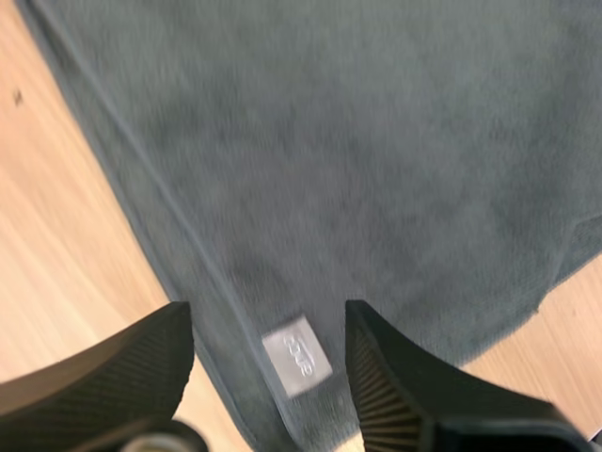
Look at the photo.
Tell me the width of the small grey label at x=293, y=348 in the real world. 0.025 m
